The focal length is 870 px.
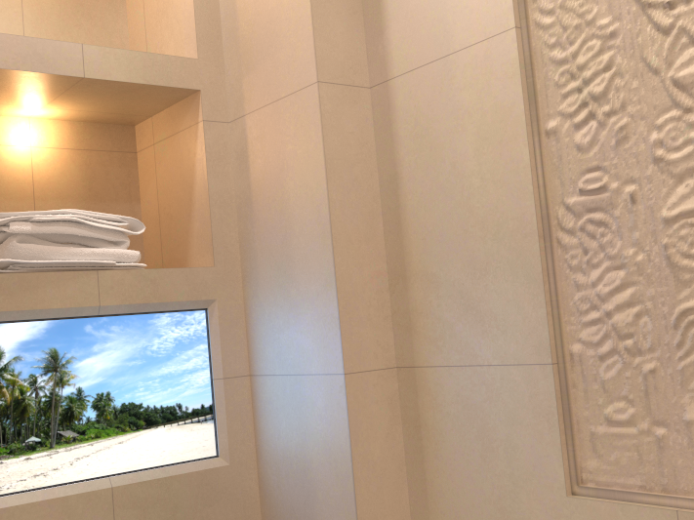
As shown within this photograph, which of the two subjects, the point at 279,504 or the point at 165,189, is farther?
the point at 165,189

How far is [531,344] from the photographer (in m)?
1.65

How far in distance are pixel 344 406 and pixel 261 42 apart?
883 mm

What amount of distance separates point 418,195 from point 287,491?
75cm

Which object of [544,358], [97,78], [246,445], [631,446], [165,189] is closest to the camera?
[631,446]

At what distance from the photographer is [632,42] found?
1509 millimetres

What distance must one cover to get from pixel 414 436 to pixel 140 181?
108 cm

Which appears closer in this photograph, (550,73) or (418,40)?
(550,73)

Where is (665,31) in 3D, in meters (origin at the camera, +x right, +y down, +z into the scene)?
(0.52, -0.38, 1.46)

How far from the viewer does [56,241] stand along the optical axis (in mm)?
1912

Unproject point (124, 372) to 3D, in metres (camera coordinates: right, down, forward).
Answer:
(-0.51, 0.26, 1.95)

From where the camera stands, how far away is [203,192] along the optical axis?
7.02ft

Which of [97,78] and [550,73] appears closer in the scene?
[550,73]

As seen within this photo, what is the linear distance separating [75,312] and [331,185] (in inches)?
24.7

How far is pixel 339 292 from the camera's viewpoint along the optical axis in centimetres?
187

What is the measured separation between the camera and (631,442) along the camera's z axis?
60.2 inches

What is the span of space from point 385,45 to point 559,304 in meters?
0.72

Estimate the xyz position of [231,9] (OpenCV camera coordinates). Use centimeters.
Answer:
(-29, -63, 216)

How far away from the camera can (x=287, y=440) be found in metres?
2.02

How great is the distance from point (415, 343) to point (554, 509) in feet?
1.49

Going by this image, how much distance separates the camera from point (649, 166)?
58.7 inches

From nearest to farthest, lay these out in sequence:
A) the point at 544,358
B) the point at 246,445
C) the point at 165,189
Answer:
1. the point at 544,358
2. the point at 246,445
3. the point at 165,189

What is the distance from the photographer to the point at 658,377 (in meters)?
1.49
